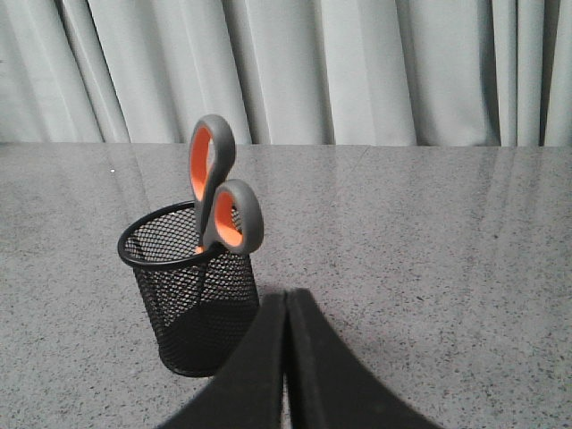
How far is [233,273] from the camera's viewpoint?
284 millimetres

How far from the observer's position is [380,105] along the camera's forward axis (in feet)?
2.18

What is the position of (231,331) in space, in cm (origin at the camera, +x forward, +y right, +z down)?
(29.7, -3.9, 8.5)

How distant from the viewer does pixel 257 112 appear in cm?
79.6

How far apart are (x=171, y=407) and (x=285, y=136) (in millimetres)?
537

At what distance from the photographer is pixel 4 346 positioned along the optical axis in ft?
1.18

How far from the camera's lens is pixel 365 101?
671 mm

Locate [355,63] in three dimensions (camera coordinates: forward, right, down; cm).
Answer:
(65.2, 9.8, -20.9)

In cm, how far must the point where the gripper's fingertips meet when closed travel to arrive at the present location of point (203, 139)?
15.0

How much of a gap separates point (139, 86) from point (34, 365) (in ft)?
1.94

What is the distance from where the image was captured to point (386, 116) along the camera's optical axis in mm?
672

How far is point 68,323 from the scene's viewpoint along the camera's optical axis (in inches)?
14.86

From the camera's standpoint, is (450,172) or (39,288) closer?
(39,288)

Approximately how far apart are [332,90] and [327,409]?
673mm

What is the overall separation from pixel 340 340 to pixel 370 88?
2.012ft

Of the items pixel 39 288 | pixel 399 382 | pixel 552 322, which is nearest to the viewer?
pixel 399 382

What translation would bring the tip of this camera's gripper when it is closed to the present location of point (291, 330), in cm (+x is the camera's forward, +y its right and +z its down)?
(-2.6, 0.0, -0.6)

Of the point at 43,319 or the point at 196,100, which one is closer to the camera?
the point at 43,319

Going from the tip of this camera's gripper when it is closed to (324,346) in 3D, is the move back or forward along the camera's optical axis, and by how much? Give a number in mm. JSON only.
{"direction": "back", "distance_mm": 33}

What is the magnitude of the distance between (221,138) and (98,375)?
0.688 ft

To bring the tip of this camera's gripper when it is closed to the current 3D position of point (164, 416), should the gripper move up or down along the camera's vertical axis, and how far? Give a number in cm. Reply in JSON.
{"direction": "down", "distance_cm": 10.2}

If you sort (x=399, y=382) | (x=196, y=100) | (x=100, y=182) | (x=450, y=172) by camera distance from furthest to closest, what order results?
(x=196, y=100)
(x=100, y=182)
(x=450, y=172)
(x=399, y=382)

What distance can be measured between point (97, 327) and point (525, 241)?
0.38 meters

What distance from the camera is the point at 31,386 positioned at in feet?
1.04

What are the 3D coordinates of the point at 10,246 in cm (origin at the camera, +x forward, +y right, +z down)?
(52.8, -33.3, 4.9)

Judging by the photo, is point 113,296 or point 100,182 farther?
point 100,182

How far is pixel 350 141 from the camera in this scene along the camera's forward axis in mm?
720
